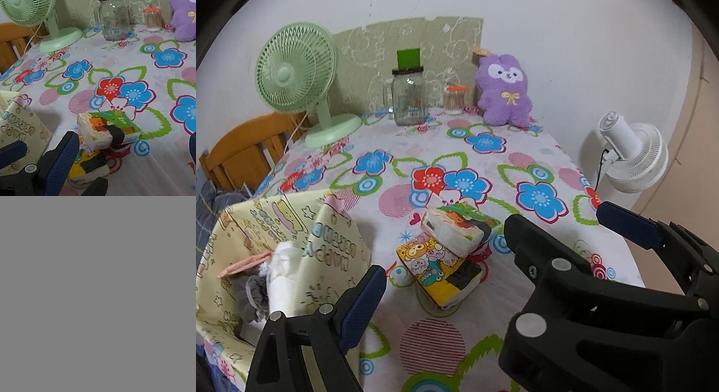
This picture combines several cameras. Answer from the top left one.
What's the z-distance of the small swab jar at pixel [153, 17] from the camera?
17.8 in
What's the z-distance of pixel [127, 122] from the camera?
8.9 in
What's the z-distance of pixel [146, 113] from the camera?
10.3 in
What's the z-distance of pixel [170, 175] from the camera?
7.0 in
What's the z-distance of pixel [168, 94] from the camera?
10.9 in
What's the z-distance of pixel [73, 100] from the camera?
13.1 in
